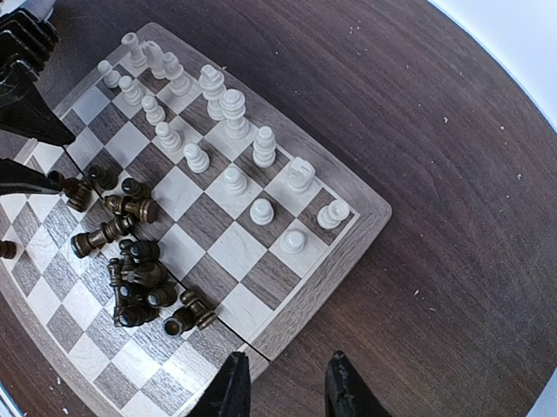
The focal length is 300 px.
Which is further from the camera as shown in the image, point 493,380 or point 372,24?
point 372,24

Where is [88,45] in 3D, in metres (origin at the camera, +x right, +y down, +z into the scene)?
(-0.224, -0.186, 0.254)

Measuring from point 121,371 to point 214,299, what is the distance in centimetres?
9.7

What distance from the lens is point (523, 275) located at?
0.772ft

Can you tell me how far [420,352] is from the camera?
216 mm

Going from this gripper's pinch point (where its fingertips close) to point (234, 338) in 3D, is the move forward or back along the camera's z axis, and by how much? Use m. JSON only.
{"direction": "forward", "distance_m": 0.094}

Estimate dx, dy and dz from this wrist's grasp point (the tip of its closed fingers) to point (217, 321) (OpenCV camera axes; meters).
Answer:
(-0.046, 0.023, 0.096)

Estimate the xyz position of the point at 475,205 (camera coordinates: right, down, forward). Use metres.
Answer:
(0.187, -0.001, 0.245)

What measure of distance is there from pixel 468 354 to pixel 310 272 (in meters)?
0.18

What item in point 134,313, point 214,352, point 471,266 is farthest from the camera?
point 471,266

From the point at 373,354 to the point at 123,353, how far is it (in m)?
0.20

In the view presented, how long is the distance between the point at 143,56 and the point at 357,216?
0.23m

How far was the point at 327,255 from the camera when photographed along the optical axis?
0.20 metres

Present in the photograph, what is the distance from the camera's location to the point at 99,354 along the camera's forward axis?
0.576 ft

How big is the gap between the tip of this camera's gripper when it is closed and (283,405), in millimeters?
152

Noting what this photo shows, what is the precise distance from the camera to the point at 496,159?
25.8cm

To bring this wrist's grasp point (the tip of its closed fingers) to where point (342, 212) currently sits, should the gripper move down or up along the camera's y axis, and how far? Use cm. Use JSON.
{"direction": "up", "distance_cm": 5.1}

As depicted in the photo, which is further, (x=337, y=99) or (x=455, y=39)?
(x=455, y=39)

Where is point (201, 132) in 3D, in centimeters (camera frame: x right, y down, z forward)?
(-6.2, -5.6, 21.4)

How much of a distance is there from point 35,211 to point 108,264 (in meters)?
0.10

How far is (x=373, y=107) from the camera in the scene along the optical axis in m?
0.26

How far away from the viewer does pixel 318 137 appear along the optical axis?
0.807 ft

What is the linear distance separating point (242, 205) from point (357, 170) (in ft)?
0.34

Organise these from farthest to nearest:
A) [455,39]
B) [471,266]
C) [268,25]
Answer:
[455,39]
[268,25]
[471,266]

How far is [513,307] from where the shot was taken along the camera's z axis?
22.8 centimetres

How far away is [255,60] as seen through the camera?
0.846 feet

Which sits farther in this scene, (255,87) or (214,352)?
(255,87)
